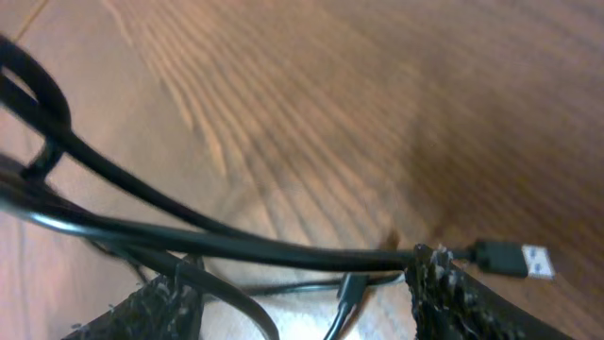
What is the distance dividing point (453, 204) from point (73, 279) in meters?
0.325

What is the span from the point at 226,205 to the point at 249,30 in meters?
0.152

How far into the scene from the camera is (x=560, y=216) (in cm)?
13.9

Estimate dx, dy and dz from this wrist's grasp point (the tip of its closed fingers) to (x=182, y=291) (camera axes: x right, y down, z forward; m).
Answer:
(-0.030, -0.003, -0.016)

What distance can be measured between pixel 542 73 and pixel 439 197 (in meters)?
0.083

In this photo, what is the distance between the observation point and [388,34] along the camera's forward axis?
204mm

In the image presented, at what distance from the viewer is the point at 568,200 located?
140 millimetres

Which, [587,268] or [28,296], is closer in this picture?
[587,268]

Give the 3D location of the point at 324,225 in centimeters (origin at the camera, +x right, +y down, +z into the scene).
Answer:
(1.5, 3.5, 18.8)

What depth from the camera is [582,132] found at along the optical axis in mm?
144

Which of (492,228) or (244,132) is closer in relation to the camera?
(492,228)

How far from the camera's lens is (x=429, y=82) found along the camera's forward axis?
7.19 inches

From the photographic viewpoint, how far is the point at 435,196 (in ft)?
0.541

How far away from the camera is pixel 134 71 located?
32.6cm

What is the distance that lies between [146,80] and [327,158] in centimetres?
22.2

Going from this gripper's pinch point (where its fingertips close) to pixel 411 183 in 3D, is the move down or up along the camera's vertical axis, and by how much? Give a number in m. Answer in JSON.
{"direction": "up", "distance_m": 0.026}

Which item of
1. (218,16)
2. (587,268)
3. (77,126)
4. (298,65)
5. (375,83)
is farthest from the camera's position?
(77,126)

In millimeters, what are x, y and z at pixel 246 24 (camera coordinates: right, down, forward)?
(-46, -127, 268)

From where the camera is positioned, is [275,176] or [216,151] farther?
[216,151]

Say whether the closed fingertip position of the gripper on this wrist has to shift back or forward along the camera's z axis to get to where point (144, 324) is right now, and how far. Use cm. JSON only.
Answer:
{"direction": "back", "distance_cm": 3.4}

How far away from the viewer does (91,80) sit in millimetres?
362

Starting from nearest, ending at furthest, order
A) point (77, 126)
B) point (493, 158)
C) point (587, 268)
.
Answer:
point (587, 268), point (493, 158), point (77, 126)

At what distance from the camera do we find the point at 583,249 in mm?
133

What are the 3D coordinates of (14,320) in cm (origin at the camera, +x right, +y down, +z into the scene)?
(-28.3, 15.1, 30.4)

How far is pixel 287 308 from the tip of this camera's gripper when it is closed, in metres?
0.102

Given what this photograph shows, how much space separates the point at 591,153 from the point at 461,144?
0.053 metres

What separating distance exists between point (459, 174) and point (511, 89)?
54 millimetres
